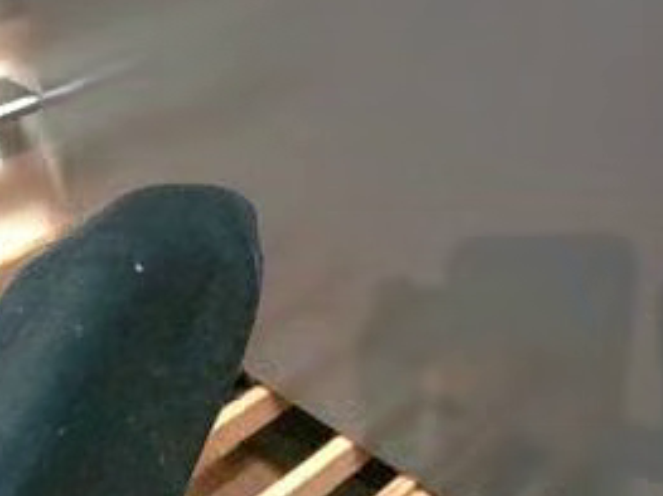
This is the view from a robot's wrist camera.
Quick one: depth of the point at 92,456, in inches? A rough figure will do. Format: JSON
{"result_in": 3}
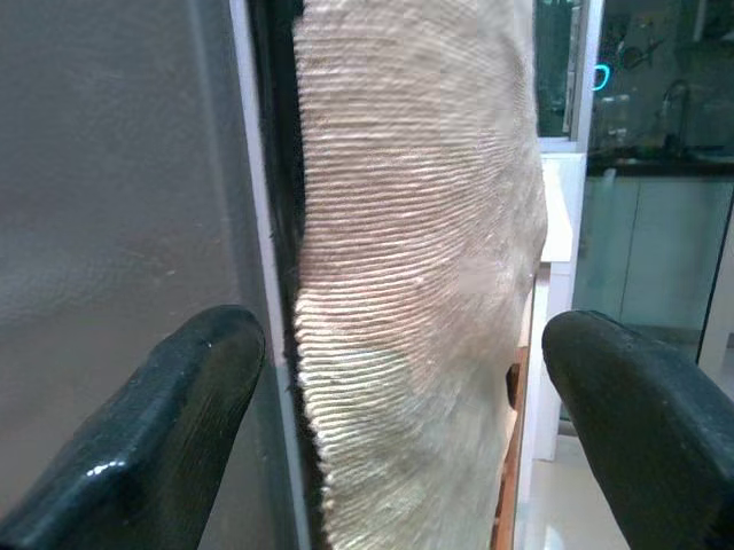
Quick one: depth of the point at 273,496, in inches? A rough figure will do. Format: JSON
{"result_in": 5}
